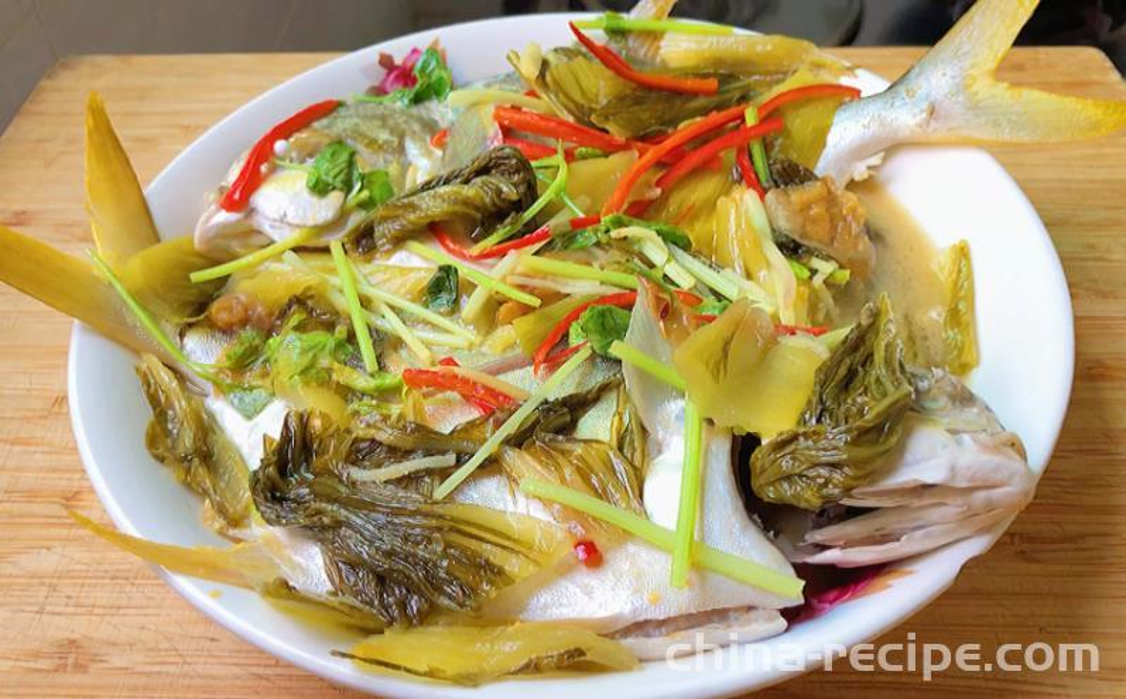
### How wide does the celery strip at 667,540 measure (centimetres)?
0.5 centimetres.

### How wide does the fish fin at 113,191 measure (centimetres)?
2.0 centimetres.

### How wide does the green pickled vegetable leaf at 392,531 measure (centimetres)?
3.5 centimetres.

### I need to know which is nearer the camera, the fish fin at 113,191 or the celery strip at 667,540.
The celery strip.

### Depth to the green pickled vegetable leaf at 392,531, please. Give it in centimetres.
36.3 centimetres.

